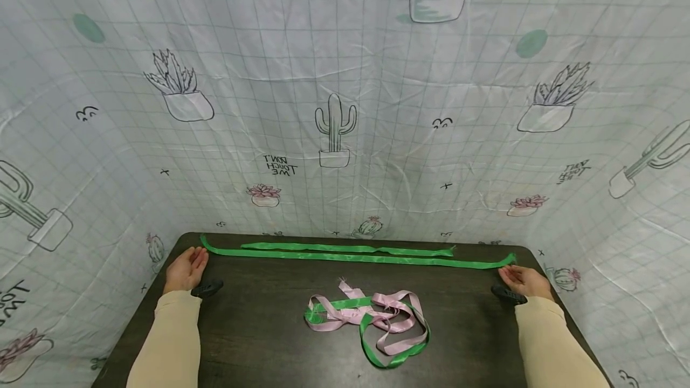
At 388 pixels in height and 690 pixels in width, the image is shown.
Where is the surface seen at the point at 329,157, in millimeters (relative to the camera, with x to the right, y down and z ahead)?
(-9, -77, 503)

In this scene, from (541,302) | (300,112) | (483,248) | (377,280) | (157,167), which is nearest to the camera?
(300,112)

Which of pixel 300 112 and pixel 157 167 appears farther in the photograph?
pixel 157 167

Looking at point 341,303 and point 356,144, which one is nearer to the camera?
point 356,144

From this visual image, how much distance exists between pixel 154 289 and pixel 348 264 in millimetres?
465

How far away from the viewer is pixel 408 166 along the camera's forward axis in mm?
503

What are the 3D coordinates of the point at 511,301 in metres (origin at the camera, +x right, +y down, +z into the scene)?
(0.349, 0.236, 0.512)

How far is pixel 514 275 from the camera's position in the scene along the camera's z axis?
0.635m

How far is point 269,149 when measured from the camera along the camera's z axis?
0.501m

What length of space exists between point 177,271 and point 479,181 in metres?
0.682

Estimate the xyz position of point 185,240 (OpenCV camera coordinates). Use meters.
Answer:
(-0.418, 0.147, 0.730)

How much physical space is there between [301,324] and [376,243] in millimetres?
300

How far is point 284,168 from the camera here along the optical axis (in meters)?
0.533

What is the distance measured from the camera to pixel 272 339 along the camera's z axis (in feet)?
1.760

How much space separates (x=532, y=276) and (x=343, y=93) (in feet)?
1.887

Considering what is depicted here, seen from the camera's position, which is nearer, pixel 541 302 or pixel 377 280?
pixel 541 302

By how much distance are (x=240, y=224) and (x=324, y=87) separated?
1.539 feet

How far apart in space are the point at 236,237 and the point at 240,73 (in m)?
0.493

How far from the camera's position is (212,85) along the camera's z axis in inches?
16.18

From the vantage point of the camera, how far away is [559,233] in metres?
0.614

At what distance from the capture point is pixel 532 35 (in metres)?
0.338

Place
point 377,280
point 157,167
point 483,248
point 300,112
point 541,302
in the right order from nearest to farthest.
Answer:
1. point 300,112
2. point 541,302
3. point 157,167
4. point 377,280
5. point 483,248

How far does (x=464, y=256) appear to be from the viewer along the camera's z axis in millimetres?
688
